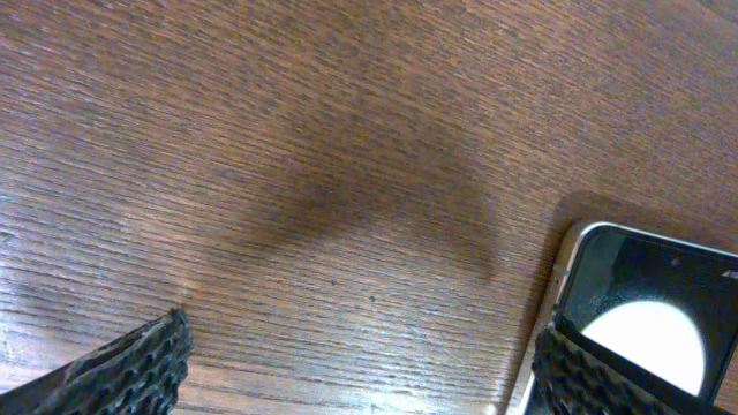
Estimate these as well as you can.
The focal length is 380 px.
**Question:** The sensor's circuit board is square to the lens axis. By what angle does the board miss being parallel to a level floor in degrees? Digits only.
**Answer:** 13

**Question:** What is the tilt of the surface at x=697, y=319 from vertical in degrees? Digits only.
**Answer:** 86

